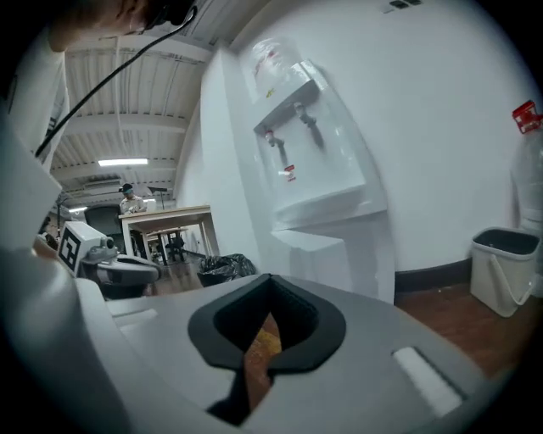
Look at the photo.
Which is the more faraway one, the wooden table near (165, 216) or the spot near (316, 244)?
The wooden table
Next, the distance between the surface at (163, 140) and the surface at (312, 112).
408.0 cm
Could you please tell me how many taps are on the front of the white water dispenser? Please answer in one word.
Two
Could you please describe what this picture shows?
This is a wide-angle view from a gripper-mounted camera in an indoor workspace, showing a white water dispenser against a white wall, a light-coloured bin on the right, a black bag-lined bin, and a person near a wooden table in the background.
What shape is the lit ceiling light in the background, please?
A long, thin rectangle.
